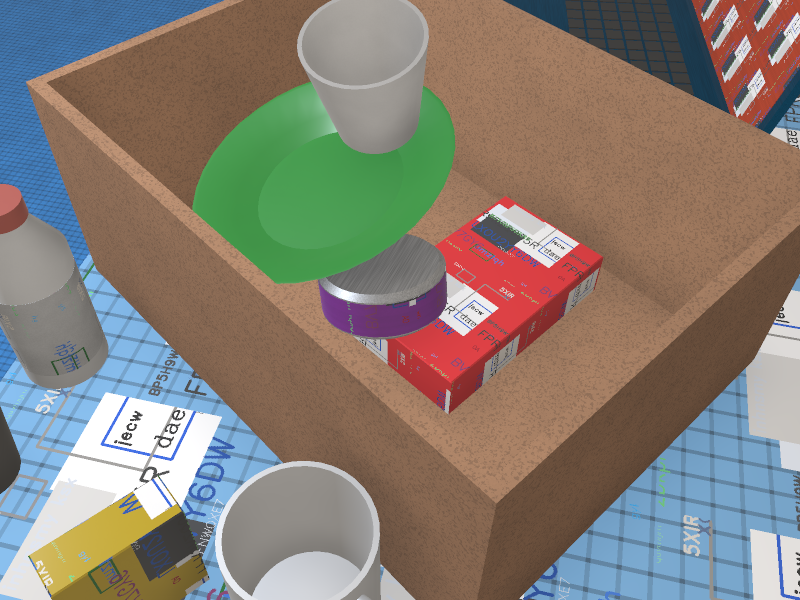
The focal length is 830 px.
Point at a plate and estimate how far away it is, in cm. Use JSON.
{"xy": [319, 187], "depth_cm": 59.2}
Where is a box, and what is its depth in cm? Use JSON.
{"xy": [125, 552], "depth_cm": 41.0}
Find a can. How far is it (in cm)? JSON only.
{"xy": [388, 292], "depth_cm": 51.5}
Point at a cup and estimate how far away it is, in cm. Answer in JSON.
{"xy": [366, 58], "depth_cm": 57.4}
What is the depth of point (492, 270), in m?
0.599
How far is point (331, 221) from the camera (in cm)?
56.9
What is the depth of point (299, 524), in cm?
46.5
